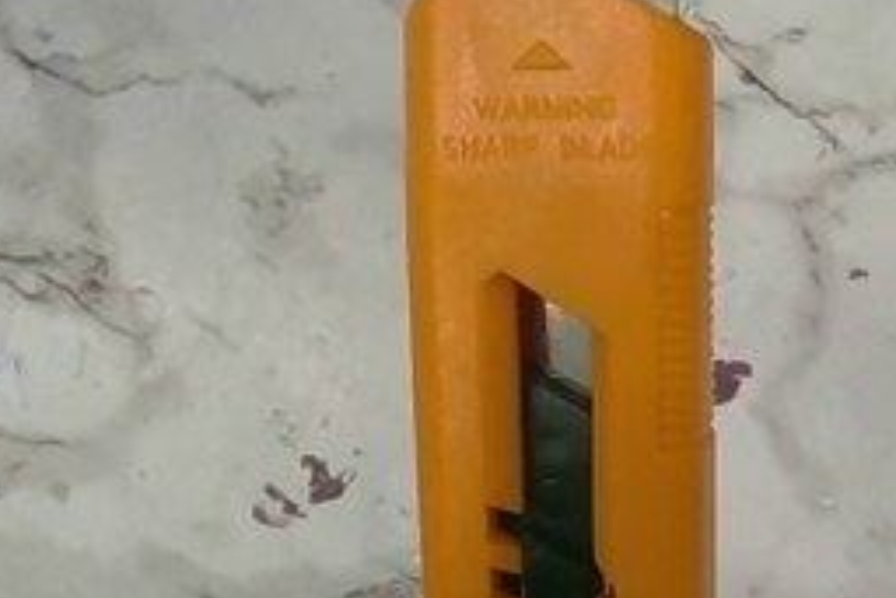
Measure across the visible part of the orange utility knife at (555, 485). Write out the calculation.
Actual span ≈ 2.2 cm
Endpoints: (421, 487), (712, 484)
Apparent span = sqrt((712 - 421)^2 + (487 - 484)^2) = 291 px
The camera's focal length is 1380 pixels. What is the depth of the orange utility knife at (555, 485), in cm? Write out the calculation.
Distance = focal length * actual span / apparent span = 1380 * 2.2 / 291 = 10.4 cm
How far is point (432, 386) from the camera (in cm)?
10.3
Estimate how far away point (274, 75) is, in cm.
24.4
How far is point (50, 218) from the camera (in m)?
0.255
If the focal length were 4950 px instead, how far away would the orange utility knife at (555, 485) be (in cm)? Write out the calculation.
Distance = focal length * actual span / apparent span = 4950 * 2.2 / 291 = 37.4 cm
